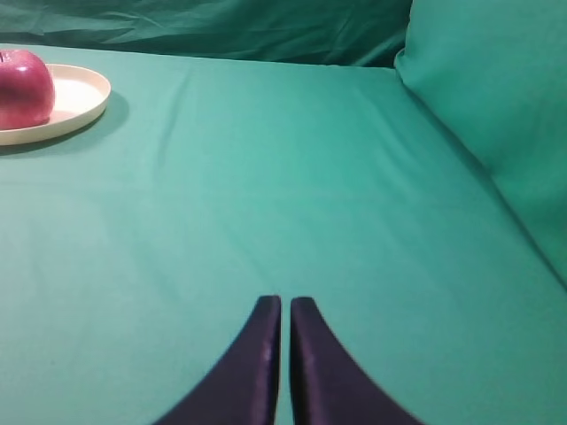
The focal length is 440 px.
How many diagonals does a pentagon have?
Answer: A pentagon has five diagonals.
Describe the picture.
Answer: A round red object sits on a pale plate in the upper left of a mostly empty green surface, with dark gripper tips at the bottom edge.
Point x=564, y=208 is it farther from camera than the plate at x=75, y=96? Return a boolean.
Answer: False
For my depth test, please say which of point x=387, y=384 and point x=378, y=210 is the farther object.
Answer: point x=378, y=210
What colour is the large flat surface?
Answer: Green
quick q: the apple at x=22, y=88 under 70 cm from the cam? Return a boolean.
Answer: True
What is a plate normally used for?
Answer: A plate is normally used for holding or serving food.
